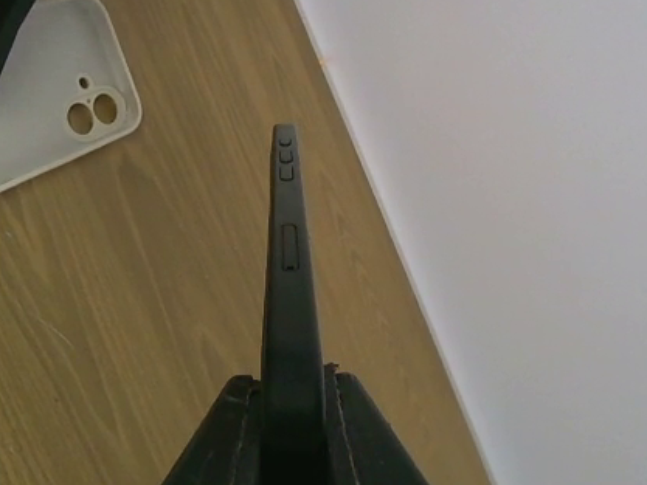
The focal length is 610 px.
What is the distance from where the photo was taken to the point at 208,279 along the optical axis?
35.2 cm

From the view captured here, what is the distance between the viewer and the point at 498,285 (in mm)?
525

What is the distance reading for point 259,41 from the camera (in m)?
0.437

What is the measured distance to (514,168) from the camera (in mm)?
477

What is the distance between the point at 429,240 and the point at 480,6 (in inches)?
7.89

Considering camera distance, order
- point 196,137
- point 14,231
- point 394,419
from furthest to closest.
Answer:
point 394,419 → point 196,137 → point 14,231

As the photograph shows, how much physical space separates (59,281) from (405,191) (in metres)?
0.327

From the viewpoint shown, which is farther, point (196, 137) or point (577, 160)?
point (577, 160)

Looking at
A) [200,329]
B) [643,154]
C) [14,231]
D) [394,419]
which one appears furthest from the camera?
[394,419]

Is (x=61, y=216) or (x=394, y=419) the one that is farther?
(x=394, y=419)

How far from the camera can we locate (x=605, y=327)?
0.491 metres

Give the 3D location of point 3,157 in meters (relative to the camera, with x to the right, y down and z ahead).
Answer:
(-0.146, -0.039, 0.266)

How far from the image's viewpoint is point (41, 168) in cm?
27.8

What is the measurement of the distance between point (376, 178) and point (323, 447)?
1.539 feet

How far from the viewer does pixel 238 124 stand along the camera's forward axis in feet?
1.310

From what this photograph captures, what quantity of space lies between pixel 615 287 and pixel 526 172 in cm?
10.9

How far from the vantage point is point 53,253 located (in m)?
0.279

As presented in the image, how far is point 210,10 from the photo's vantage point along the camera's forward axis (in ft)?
1.315

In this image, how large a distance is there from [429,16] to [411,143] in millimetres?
104

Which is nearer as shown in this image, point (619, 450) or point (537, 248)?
point (537, 248)

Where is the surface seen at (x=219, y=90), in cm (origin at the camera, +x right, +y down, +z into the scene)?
(-6.9, -10.1, 39.2)

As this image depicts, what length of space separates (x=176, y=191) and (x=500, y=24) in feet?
0.880

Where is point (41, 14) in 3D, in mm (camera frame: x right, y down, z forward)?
(-144, -116, 294)
